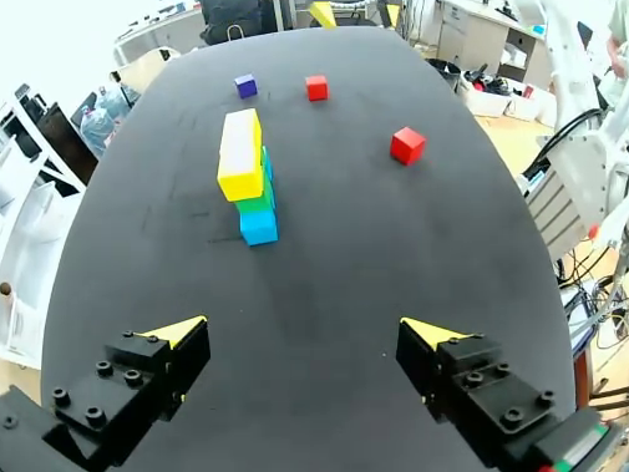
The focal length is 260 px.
### If a robot wrongly reported which side of the red cube at pixel (407, 145) the blue cube at pixel (258, 226) is on, what did it report, right or left?
Right.

### To slide the yellow cube at pixel (238, 152) away from the red cube at pixel (407, 145), which way should I push it, left or right, from the camera's view?
Left.

### Reading the picture as a north-up map, is the blue cube at pixel (258, 226) further north than the red cube at pixel (407, 145)?
No.

